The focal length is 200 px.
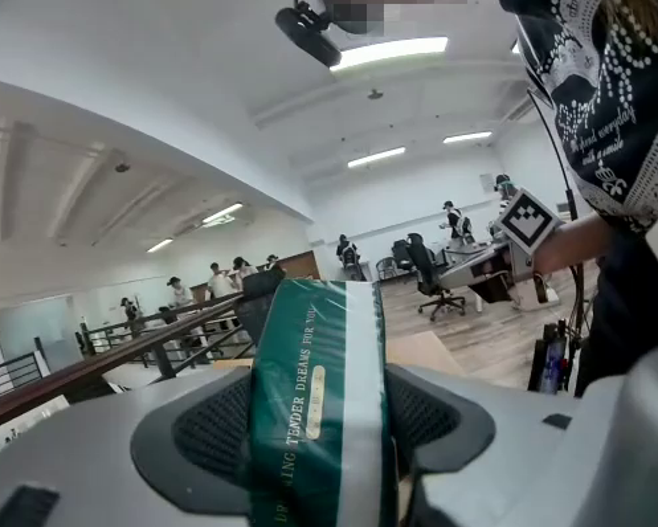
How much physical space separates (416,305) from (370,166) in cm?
373.9

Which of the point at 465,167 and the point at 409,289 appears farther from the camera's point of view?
the point at 465,167

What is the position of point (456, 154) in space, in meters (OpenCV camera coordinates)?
(3.471, -2.986, 4.645)

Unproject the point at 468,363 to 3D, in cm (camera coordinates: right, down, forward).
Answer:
(112.5, 78.6, 133.1)

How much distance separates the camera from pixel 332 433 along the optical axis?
6.9cm

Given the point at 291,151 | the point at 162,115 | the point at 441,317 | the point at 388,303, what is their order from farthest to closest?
the point at 291,151, the point at 388,303, the point at 441,317, the point at 162,115

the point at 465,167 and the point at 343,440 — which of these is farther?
the point at 465,167

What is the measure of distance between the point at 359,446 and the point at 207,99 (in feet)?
9.803

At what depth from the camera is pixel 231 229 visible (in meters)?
4.813

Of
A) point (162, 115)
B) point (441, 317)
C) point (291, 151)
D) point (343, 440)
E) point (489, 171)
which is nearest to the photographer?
point (343, 440)

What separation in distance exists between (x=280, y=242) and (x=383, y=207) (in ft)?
8.689

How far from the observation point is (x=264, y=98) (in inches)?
93.16

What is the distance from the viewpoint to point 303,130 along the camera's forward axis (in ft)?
10.853

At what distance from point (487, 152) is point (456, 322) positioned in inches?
220.52

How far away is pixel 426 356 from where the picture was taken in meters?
0.525

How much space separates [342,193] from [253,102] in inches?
114.11

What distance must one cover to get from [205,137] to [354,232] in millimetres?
3583

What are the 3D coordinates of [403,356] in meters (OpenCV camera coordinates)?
(0.233, 0.288, 0.569)

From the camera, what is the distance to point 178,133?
1.378m

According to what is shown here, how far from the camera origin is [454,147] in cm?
466.2

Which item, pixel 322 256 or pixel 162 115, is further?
pixel 322 256

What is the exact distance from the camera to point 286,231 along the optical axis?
4.803 metres

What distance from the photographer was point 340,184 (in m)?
4.854
